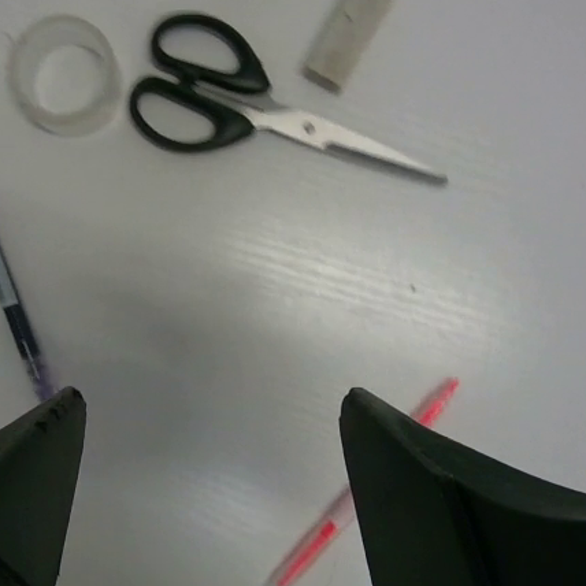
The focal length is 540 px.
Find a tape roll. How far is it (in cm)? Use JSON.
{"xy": [52, 33], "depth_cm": 26.1}
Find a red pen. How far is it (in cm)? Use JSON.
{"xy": [338, 515], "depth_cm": 26.8}
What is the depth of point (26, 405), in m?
0.27
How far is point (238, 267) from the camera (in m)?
0.26
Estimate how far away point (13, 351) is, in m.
0.27
